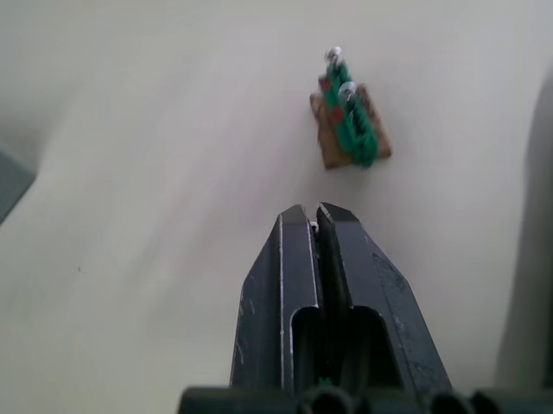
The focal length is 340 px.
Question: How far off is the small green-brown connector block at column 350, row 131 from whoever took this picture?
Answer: 0.124 metres

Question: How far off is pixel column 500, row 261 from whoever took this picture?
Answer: 0.099 metres

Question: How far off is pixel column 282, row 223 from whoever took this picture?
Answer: 0.081 metres

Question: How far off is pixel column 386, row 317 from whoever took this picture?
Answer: 0.060 metres

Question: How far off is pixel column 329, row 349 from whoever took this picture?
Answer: 0.065 metres

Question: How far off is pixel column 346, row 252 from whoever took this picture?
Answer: 0.070 metres

